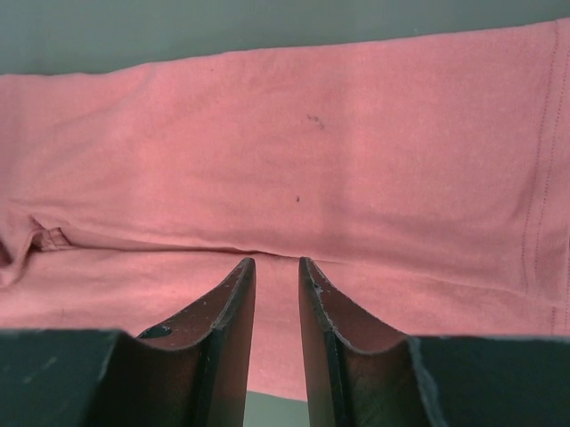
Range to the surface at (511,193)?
19.8 centimeters
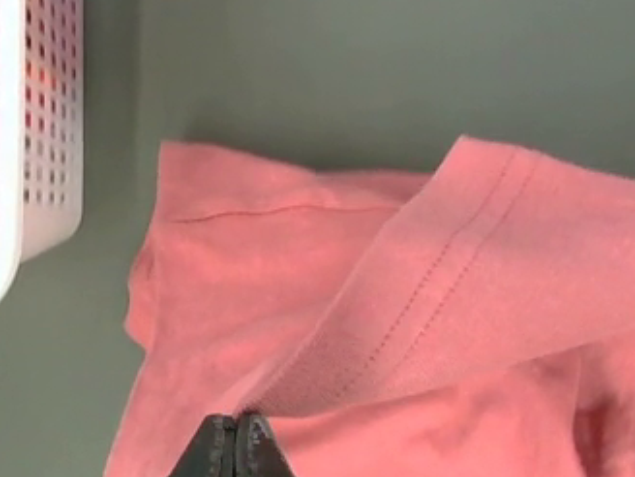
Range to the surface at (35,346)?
39.8 centimeters
